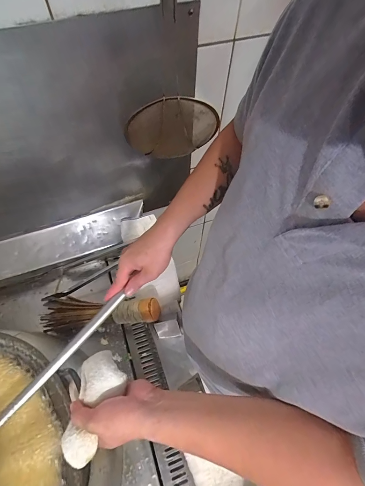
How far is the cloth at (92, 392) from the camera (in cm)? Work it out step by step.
Edges: (110, 350), (78, 469)
Physical size parallel to the image plane ≈ 17.4 cm
Size in the image = √((110 - 78)² + (469 - 350)²) = 123 px
Focal length ≈ 270 px
Distance = focal length · physical size / size in the image = 270 · 17.4 / 123 = 38.2 cm
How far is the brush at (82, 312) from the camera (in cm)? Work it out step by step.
Edges: (40, 316), (160, 316)
Physical size parallel to the image plane ≈ 28.1 cm
Size in the image = 160 - 40 = 120 px
Distance = focal length · physical size / size in the image = 270 · 28.1 / 120 = 63.2 cm
